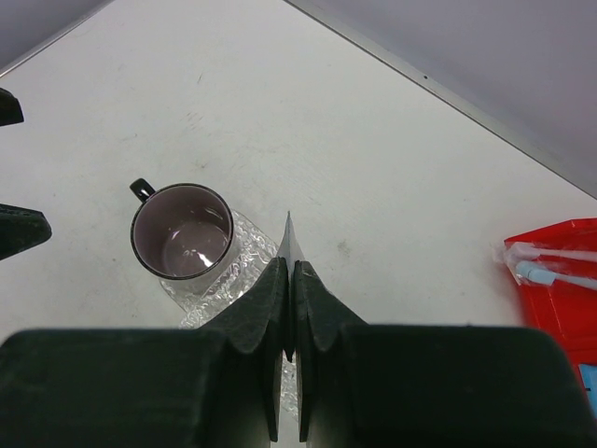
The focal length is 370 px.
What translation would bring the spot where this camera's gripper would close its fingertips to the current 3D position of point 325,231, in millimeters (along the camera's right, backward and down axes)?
(36, -273, -9)

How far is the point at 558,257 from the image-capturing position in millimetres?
379

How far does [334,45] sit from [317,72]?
0.186 feet

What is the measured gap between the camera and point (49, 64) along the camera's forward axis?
485 millimetres

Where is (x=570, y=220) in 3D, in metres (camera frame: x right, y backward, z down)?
(0.272, -0.360, -0.002)

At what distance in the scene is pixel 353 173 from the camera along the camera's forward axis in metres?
0.451

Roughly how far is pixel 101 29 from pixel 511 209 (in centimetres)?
60.0

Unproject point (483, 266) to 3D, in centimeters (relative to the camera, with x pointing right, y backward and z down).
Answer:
(21.5, -41.9, 5.0)

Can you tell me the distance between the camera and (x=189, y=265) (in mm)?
390

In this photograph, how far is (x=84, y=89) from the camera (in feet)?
1.554

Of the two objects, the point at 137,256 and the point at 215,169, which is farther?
the point at 215,169

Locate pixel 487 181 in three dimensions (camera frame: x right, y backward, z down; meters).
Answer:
(0.240, -0.459, -0.052)

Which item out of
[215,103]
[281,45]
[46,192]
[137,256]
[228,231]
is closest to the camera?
[137,256]

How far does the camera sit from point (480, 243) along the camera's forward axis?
16.88 inches

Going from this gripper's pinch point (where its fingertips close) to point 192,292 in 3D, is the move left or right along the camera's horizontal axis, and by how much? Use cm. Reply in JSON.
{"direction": "left", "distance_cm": 10.5}

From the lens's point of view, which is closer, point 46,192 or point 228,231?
point 228,231

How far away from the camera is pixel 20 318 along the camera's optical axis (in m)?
0.370

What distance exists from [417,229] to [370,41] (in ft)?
0.981

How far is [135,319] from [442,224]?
0.357 m

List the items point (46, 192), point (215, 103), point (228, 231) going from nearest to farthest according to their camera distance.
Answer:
point (228, 231)
point (46, 192)
point (215, 103)

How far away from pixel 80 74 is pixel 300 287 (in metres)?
0.517

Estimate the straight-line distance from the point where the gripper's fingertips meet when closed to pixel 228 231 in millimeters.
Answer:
247

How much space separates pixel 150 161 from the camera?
17.38 inches

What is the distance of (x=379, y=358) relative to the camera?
0.105 feet

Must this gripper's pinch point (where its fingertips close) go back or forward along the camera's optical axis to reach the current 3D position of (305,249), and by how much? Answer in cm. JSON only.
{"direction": "forward", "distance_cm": 26.4}

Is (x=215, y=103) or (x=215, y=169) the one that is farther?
(x=215, y=103)

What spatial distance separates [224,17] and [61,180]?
32.1 cm
